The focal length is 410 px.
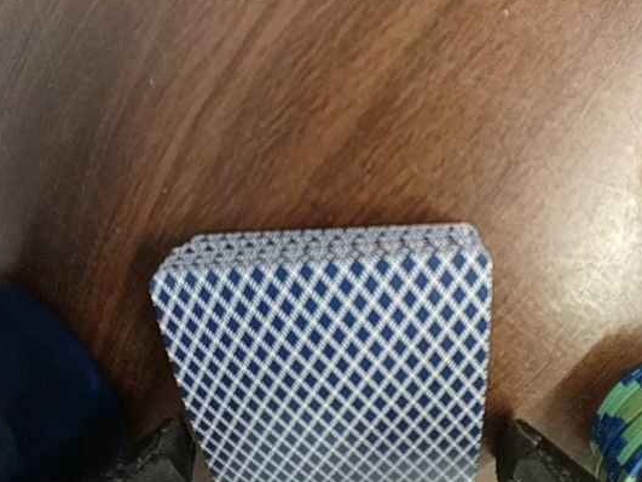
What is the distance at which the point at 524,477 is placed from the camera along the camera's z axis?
0.072m

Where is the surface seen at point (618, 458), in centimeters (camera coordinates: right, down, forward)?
(7.0, 5.3, 7.0)

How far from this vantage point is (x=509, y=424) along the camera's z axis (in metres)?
0.087

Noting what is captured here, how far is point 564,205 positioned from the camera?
7.6cm

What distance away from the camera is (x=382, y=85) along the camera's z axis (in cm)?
7.6

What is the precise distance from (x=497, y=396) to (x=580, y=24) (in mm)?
89

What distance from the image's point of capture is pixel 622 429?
0.073 meters

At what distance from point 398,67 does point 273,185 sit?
0.035m

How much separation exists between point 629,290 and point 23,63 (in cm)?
16.8

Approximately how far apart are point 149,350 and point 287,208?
0.055 m

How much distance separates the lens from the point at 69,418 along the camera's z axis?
0.267ft

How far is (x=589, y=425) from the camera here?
3.47 inches

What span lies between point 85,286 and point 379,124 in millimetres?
86

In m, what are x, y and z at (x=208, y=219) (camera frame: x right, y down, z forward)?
(-0.025, -0.005, 0.088)

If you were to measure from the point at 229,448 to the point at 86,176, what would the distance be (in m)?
0.074

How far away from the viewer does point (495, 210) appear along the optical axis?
79mm

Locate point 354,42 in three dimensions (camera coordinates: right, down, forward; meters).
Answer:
(0.006, -0.039, 0.074)

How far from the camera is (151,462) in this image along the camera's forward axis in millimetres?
72
